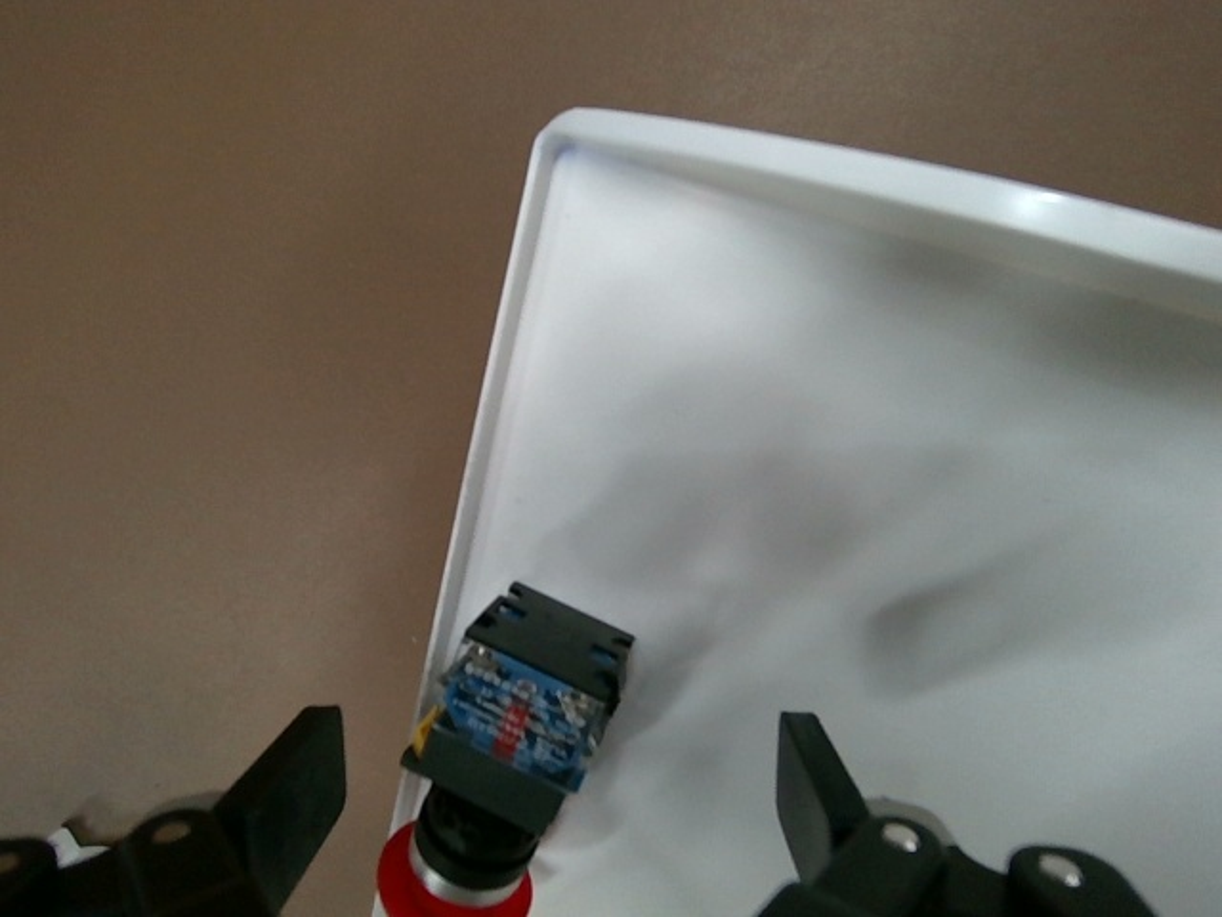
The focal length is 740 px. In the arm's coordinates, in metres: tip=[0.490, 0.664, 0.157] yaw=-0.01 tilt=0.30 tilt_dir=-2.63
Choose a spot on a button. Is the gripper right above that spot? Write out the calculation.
Button: pixel (516, 717)
Spot straight below the gripper: (567, 730)
Error right in the image ≈ -0.009 m
Error up in the image ≈ 0.008 m
Image right, in the arm's axes = (cos(yaw), sin(yaw)) = (cos(-0.01), sin(-0.01)) = (1.000, -0.010)
Image up, in the arm's axes = (-sin(yaw), cos(yaw)) = (0.010, 1.000)
Move = error right × image right + error up × image up = -0.009 × (1.000, -0.010) + 0.008 × (0.010, 1.000) = (-0.009, 0.008) m
New position = tip + move = (0.490, 0.664) + (-0.009, 0.008) = (0.481, 0.672) m
Distance to move = √((-0.009)² + 0.008²) = 0.012 m
Lined up (within 0.02 m)? 0.012 < 0.02, so yes
